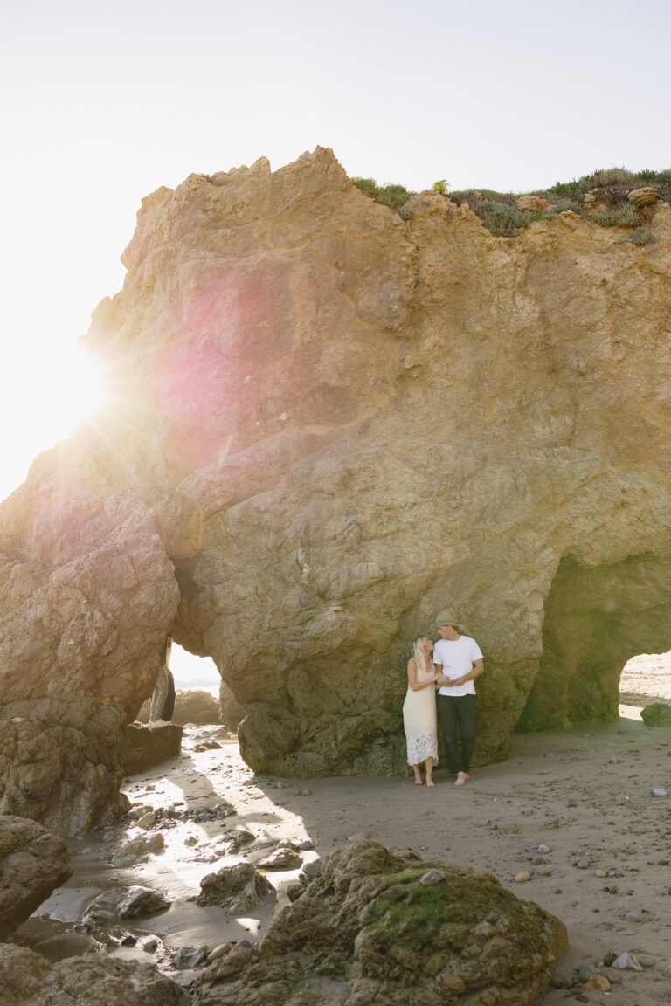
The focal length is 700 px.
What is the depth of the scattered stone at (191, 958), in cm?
378.1
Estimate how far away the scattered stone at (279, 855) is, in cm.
512.9
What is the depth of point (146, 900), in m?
4.584
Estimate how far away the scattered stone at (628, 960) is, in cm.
305.3
